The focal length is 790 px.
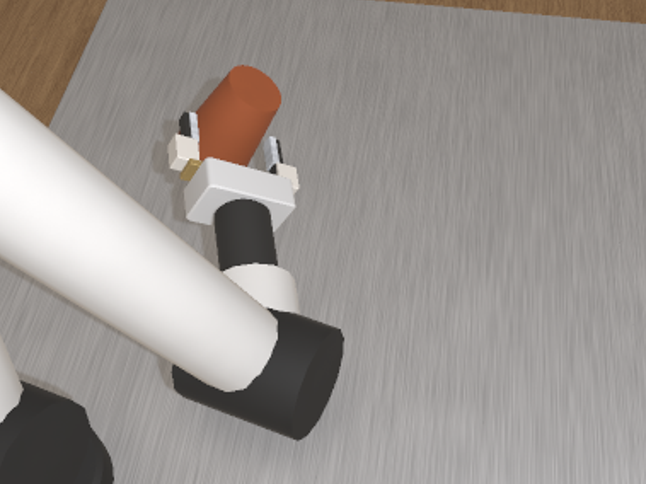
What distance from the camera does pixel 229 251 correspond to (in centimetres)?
66.2

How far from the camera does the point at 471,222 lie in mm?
779

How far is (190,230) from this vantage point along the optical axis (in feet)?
2.599

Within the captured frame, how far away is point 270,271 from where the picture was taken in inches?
25.15

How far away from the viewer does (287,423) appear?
1.908 feet

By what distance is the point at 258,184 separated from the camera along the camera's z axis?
0.698 m

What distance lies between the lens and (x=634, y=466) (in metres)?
0.604
